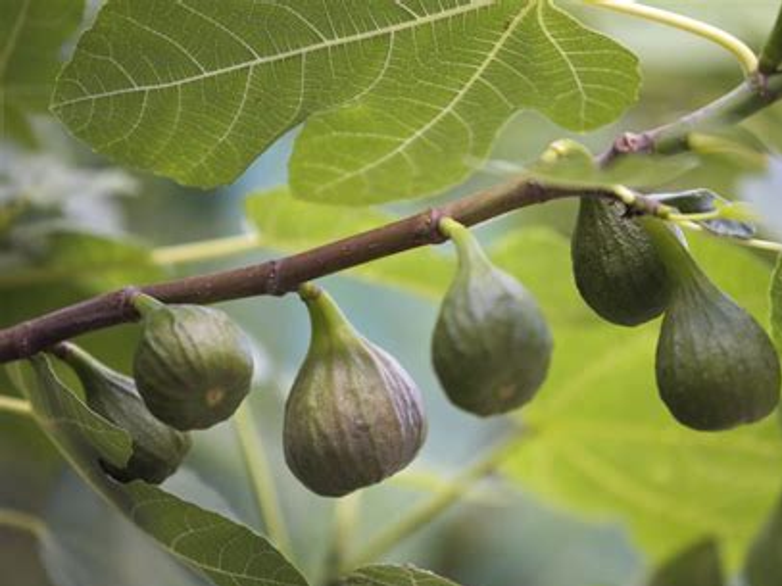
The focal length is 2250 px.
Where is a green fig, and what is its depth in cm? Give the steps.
Location: (348, 408)
Edge pixels: (319, 289), (360, 487)
Apparent size = sqrt((360 - 319)**2 + (487 - 289)**2) = 202 px
Physical size ~ 5.7 cm
Distance from the camera = focal length * physical size / apparent size = 2250 * 5.7 / 202 = 63.5 cm
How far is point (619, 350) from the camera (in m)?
0.923
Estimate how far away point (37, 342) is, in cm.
65.7
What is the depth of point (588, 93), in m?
0.687
